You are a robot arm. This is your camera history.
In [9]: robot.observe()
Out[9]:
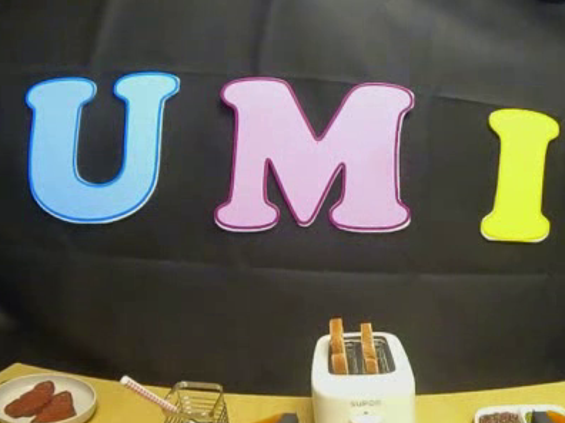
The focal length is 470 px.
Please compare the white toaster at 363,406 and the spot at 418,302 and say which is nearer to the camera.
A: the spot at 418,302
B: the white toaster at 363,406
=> B
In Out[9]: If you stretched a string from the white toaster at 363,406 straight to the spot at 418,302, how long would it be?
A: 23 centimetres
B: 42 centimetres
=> B
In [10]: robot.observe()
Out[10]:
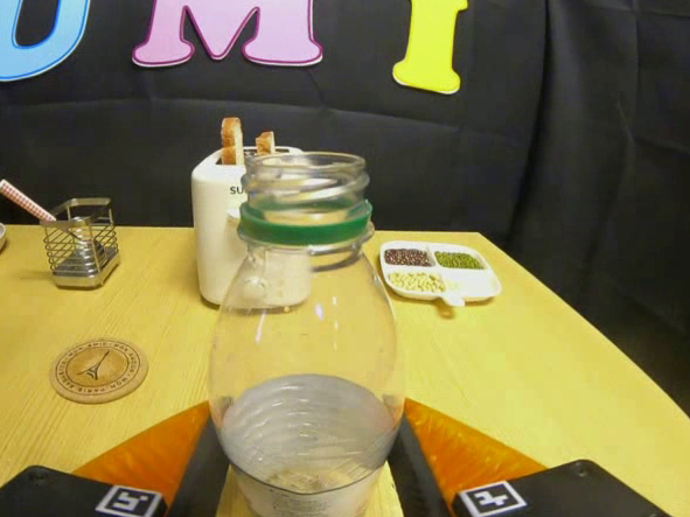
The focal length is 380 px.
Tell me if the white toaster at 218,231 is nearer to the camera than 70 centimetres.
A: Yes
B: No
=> A
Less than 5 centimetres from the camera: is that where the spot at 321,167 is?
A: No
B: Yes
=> A
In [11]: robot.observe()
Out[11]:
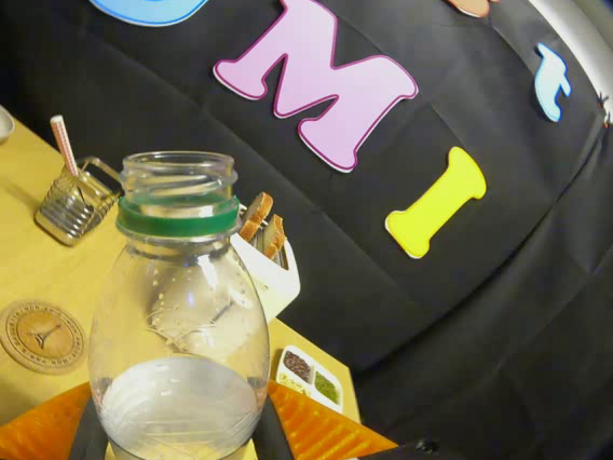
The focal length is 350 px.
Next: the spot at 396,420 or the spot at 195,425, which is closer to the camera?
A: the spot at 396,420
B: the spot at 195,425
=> B
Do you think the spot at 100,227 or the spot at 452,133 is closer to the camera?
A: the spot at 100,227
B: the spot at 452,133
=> A
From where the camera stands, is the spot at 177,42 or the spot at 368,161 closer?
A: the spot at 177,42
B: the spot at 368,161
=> A
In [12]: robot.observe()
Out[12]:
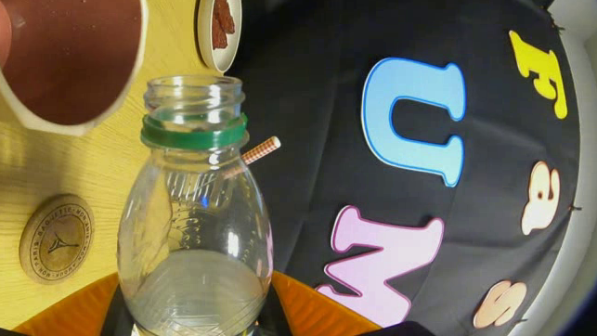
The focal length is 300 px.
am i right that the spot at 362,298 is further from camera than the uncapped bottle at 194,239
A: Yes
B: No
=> A
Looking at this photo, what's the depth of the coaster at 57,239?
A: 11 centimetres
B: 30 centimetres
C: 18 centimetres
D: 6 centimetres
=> C
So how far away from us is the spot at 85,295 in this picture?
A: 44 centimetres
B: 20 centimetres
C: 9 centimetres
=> C
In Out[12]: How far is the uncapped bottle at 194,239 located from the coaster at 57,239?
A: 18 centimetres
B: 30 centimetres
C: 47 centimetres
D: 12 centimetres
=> A
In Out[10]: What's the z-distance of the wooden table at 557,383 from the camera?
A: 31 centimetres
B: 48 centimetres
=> A
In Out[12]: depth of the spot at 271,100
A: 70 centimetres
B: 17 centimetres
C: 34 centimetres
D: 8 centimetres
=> A
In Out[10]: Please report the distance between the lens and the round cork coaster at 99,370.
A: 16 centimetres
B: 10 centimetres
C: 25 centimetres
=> C
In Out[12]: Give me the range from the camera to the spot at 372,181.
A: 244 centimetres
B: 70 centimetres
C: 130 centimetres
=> B
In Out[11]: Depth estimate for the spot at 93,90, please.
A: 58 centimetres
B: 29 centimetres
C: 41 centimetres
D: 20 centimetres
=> A
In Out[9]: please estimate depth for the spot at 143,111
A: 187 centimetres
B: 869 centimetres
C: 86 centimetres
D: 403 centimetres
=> C
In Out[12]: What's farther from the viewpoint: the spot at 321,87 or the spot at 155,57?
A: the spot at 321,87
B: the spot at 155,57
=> A
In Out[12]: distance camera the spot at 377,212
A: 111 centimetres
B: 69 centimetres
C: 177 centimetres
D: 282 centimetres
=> B
